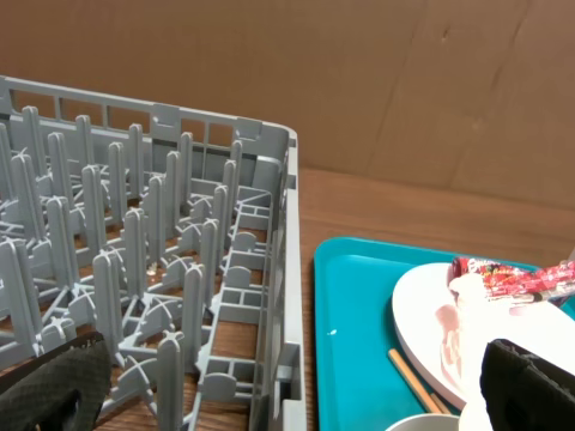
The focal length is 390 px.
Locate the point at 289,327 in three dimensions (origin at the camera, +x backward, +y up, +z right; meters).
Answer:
(-0.189, -0.054, 0.001)

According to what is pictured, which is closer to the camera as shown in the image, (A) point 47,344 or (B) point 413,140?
(A) point 47,344

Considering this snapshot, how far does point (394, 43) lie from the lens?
0.532 m

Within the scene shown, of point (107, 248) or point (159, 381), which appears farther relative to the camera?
point (107, 248)

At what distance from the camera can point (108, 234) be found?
1.282ft

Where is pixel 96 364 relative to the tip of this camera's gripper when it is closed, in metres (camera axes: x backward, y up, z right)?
(0.005, 0.000, -0.046)

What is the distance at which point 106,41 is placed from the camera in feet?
1.759

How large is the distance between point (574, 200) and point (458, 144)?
0.834ft

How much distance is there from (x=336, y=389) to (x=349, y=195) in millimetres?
324

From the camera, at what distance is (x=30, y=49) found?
54.3cm

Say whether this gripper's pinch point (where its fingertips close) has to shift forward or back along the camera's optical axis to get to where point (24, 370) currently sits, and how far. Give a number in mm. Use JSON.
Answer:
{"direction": "back", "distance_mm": 23}

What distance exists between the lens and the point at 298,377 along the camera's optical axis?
16.9cm

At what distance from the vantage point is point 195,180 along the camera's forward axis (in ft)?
1.521

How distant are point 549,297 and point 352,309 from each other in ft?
0.644

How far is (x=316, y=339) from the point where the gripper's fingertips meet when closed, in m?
0.216

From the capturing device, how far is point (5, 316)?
271 millimetres

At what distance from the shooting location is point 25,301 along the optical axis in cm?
23.6

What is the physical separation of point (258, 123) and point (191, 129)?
0.087 metres

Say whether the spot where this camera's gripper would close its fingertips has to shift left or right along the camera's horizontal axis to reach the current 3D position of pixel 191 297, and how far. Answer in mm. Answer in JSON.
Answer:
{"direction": "left", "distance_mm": 58}

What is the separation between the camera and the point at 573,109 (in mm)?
577

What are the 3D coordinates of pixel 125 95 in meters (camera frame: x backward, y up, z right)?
(-0.574, 0.176, -0.237)

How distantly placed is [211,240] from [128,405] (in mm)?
116

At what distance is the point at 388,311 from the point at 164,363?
0.232m

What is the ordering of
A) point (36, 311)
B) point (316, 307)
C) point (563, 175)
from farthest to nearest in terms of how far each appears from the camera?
point (563, 175) > point (316, 307) > point (36, 311)

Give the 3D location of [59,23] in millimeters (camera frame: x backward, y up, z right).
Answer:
(-526, 258, -306)

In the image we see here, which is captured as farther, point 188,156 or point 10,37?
point 10,37

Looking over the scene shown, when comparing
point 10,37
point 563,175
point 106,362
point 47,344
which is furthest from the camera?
point 563,175
